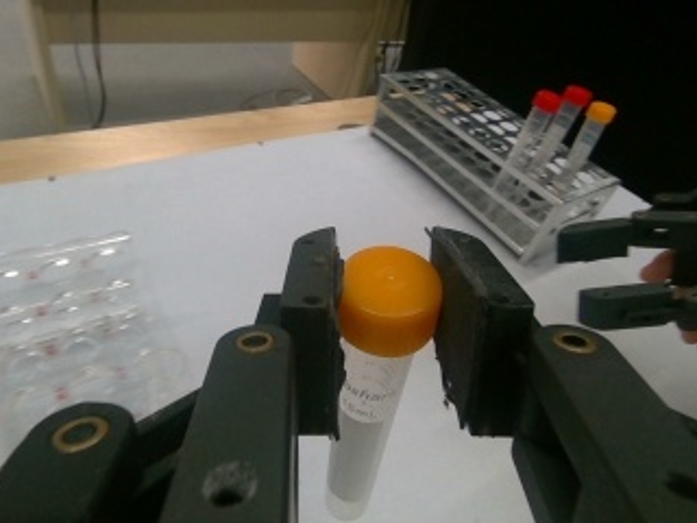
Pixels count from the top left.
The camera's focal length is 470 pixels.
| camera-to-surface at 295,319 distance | 77 mm. |
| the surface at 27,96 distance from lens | 1682 mm. |
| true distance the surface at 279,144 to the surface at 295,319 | 452 mm. |
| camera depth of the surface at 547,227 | 414 mm. |
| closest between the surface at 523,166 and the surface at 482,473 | The surface at 482,473. |
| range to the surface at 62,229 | 351 mm. |
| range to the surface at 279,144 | 504 mm. |
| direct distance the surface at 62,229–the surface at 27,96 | 1739 mm. |
